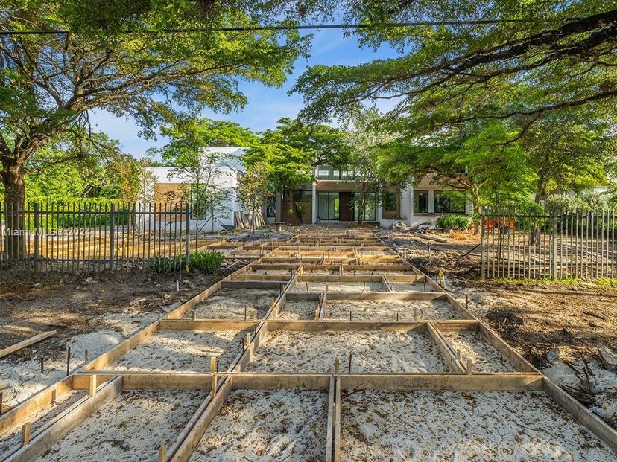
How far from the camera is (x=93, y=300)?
7179 millimetres

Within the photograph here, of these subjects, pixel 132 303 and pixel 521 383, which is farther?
pixel 132 303

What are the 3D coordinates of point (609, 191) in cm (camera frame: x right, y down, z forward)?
(1288, -169, 1388)

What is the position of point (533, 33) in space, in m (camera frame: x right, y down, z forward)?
(3.74, -3.28, 5.50)

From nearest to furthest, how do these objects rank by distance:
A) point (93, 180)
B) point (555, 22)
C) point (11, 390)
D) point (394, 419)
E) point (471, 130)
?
1. point (394, 419)
2. point (11, 390)
3. point (555, 22)
4. point (471, 130)
5. point (93, 180)

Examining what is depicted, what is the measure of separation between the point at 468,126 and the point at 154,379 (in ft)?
49.7

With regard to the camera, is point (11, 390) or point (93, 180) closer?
point (11, 390)

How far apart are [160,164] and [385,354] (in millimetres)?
26793

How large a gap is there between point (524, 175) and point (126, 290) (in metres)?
11.2

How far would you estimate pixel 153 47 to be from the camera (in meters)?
7.85

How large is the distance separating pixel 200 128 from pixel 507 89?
10390mm

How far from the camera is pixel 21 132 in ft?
30.4

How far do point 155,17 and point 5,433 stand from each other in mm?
4506

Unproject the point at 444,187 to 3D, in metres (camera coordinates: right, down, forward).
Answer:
(10.72, -3.37, 26.35)

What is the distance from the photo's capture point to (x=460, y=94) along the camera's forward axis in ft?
23.4

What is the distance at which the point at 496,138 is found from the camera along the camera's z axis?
10.2 m

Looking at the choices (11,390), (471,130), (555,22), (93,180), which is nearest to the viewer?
(11,390)

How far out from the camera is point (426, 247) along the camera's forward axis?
14.7m

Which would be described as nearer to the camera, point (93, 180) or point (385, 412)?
point (385, 412)

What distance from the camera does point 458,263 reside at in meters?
10.5

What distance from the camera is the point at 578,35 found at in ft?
18.6

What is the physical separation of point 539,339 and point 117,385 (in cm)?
509

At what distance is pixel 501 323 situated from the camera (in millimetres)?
5226
